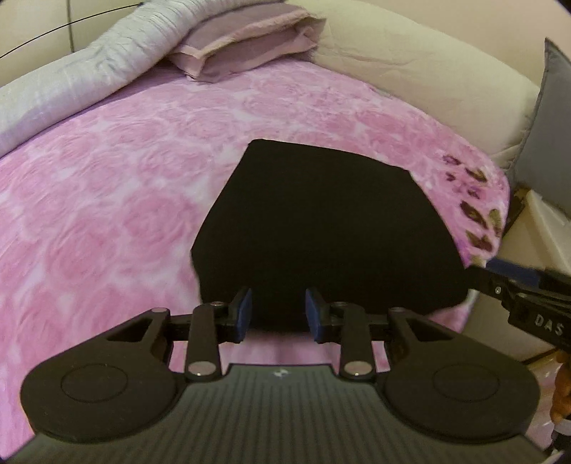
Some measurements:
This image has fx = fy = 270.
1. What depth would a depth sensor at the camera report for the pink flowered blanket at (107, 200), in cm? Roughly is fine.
The depth is 33cm.
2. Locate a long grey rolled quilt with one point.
(89, 71)
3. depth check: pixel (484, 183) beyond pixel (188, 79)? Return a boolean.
false
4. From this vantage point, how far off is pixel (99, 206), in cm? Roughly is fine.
Looks like 32cm.
